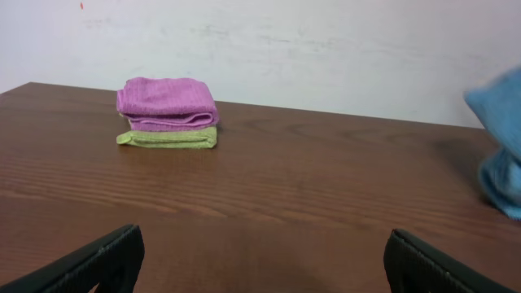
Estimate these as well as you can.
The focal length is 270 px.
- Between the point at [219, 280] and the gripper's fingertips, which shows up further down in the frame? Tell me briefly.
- The point at [219, 280] is further down in the frame.
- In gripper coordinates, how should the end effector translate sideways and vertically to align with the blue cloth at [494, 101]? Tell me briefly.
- It's 29.9 cm to the right and 2.3 cm down.
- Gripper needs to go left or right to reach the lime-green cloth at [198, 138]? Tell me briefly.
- My answer: left.
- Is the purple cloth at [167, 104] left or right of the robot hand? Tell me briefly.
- Left, that's it.
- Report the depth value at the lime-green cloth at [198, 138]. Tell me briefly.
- Depth: 43.9 cm.
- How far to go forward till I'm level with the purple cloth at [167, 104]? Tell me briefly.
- The purple cloth at [167, 104] is 34.6 cm ahead.
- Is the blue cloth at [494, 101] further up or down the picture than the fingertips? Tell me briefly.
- In the picture, the blue cloth at [494, 101] appears further up.
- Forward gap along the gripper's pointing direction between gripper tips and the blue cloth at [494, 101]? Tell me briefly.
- Still 25.9 cm.
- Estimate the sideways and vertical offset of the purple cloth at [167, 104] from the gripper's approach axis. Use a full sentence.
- The gripper should go 15.6 cm to the left and 5.5 cm down.
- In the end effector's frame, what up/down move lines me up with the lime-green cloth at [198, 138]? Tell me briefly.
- It's 10.9 cm down.
